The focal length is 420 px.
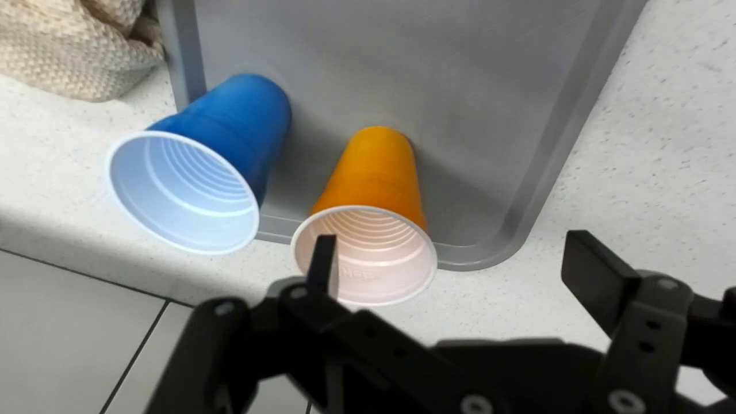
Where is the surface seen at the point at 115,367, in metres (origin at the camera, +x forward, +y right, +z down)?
(0.452, -0.276, 0.178)

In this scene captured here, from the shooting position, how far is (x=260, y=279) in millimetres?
482

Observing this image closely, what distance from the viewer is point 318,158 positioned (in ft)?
1.192

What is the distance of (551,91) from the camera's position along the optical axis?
0.304 meters

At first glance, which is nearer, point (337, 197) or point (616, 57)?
point (337, 197)

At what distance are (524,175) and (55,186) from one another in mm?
453

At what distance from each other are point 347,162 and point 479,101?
11.1cm

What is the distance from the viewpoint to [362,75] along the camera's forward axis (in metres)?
0.312

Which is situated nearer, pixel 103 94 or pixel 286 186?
pixel 103 94

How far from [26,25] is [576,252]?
0.305m

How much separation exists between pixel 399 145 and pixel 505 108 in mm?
85

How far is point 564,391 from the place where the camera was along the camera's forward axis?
0.263 feet

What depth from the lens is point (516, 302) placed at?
1.505 ft

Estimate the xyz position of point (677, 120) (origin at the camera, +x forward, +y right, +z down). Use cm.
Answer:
(30.9, 22.5, -6.0)

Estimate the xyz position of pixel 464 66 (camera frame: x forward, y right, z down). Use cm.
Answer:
(29.9, 6.6, -9.7)

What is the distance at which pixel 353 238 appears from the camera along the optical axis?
11.91 inches

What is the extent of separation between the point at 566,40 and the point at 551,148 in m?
0.078

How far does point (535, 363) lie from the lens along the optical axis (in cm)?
8.7

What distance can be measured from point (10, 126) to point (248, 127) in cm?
28.1

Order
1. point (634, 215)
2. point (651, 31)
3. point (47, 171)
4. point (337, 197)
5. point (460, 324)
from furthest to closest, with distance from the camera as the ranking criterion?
point (460, 324) → point (47, 171) → point (634, 215) → point (651, 31) → point (337, 197)

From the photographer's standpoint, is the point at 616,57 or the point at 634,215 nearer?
the point at 616,57

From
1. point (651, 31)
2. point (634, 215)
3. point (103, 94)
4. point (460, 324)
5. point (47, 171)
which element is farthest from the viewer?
point (460, 324)

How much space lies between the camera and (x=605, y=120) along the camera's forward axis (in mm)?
315
